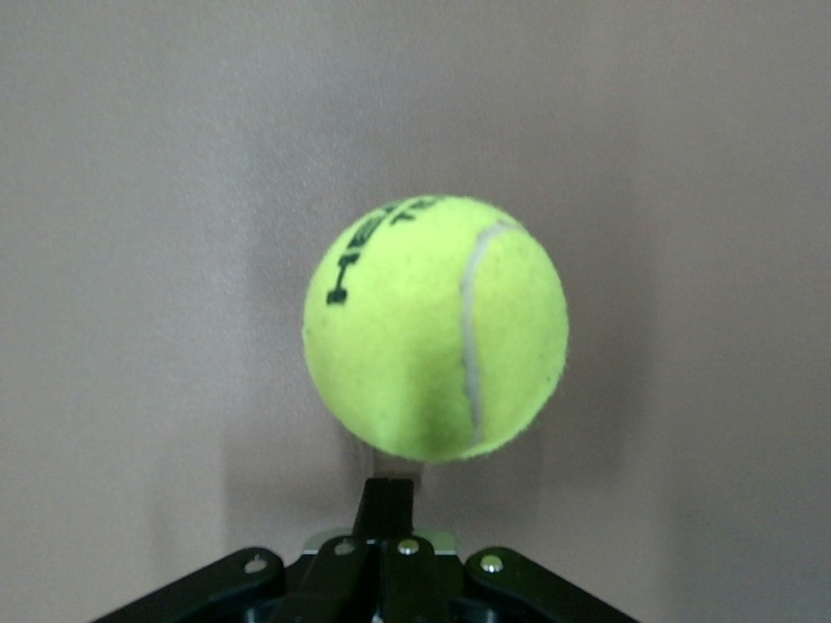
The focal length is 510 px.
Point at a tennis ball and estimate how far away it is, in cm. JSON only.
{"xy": [436, 318], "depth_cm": 10.1}
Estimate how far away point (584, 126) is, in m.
0.16
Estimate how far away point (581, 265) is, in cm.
16.1
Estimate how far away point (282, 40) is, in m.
0.15
